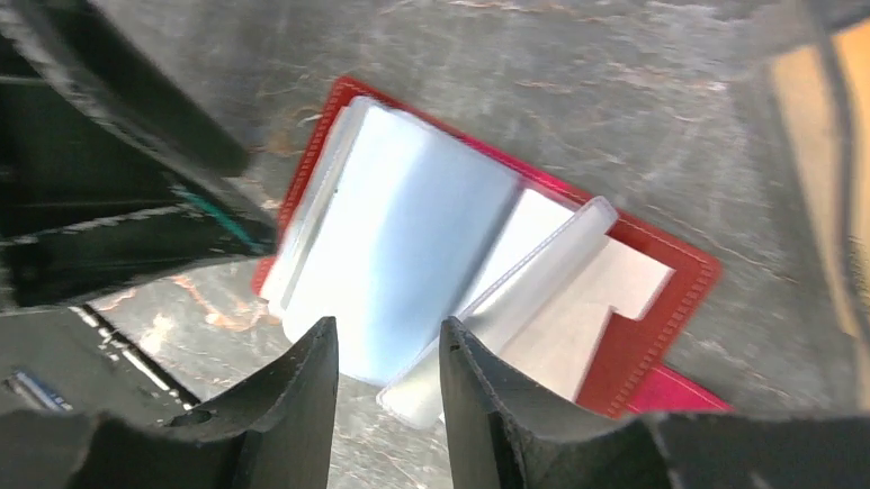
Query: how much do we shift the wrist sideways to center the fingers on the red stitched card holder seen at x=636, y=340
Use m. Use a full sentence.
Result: Measured left/right from the fingertips, the red stitched card holder seen at x=636, y=340 sits 0.089 m to the right.
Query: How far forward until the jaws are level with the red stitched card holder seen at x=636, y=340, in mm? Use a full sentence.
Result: Projected onto the approach axis, the distance from the fingertips to the red stitched card holder seen at x=636, y=340 comes to 10 mm.
